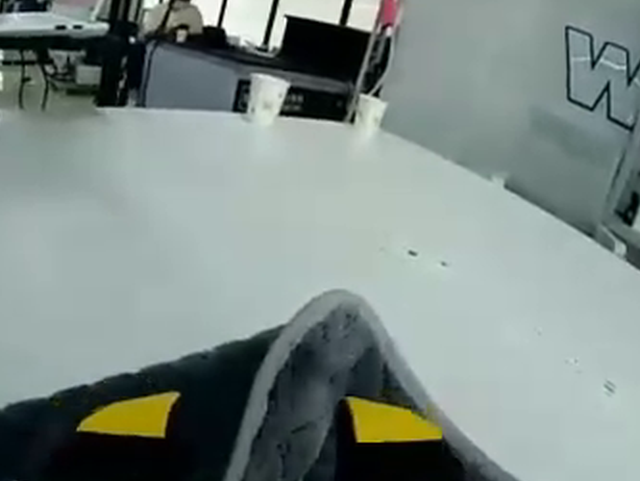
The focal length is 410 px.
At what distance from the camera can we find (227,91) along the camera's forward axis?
6.707ft

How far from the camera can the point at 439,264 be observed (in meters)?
0.38

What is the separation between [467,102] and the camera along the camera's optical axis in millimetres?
2251

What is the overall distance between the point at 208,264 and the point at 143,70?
8.955 feet

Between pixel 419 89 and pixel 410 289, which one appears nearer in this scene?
pixel 410 289

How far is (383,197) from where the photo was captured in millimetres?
518

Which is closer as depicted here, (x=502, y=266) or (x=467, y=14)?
(x=502, y=266)

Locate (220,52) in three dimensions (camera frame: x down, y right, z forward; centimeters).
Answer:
(-109.8, -55.5, 215.4)

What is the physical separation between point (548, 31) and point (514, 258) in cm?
225.8

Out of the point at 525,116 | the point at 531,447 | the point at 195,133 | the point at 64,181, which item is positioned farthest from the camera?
the point at 525,116

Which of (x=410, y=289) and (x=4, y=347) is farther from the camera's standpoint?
(x=410, y=289)

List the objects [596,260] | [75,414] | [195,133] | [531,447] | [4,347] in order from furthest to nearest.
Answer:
[596,260] → [195,133] → [531,447] → [4,347] → [75,414]

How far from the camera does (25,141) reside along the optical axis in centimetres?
35.0

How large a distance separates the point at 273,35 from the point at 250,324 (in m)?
4.42

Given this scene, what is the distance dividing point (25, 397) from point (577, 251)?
75.7 cm

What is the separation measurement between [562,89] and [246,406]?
2535 millimetres

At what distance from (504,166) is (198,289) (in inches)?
92.37

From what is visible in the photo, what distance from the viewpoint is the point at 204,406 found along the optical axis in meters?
0.15

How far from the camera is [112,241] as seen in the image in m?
0.25

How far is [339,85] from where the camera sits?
8.173 ft

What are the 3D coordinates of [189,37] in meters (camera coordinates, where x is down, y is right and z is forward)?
(-1.440, -0.882, 2.520)

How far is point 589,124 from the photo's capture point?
1936 mm

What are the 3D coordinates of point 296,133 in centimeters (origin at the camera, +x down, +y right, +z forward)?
(-18.8, -3.8, 70.4)
